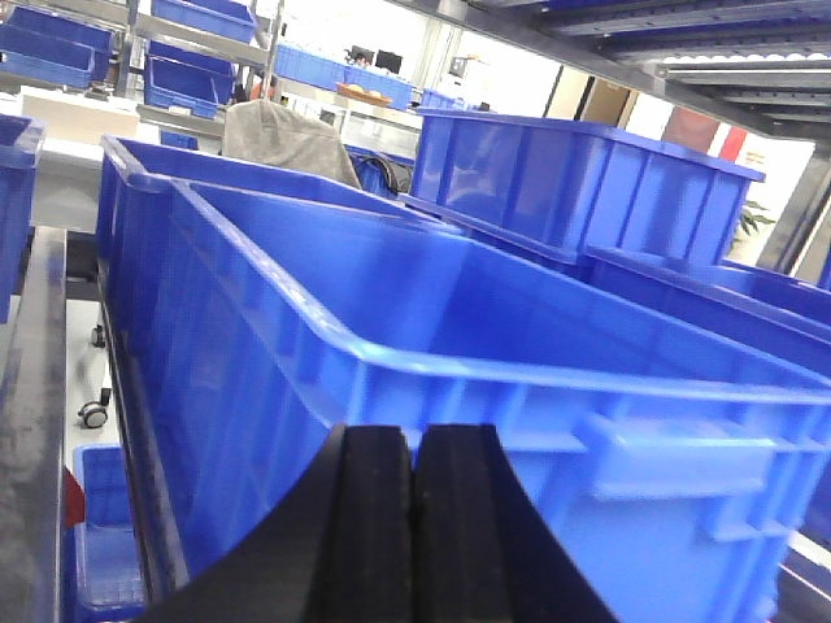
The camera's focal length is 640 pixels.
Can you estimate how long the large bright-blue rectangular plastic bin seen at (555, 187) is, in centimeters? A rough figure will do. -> 51 centimeters.
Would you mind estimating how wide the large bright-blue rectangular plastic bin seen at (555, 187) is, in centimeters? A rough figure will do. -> 17 centimeters.
